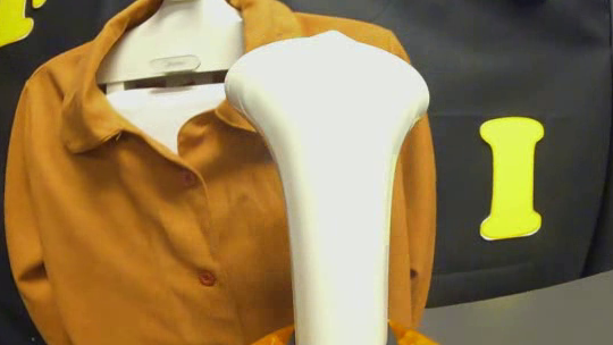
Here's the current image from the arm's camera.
Let me know whether the spot at pixel [511, 260] is farther from the camera than 50 centimetres.
A: No
B: Yes
B
Could you estimate how far the brown button-up shirt seen at [144, 234] is from the camera?
A: 18.7 centimetres
B: 31.9 centimetres
B
the depth at the grey table seen at [611, 337]?
A: 28.1 centimetres
B: 13.1 centimetres
A
Please report the distance between the lens and the spot at pixel [219, 247].
A: 15.0 centimetres
B: 30.9 centimetres
C: 21.6 centimetres
D: 10.5 centimetres
B
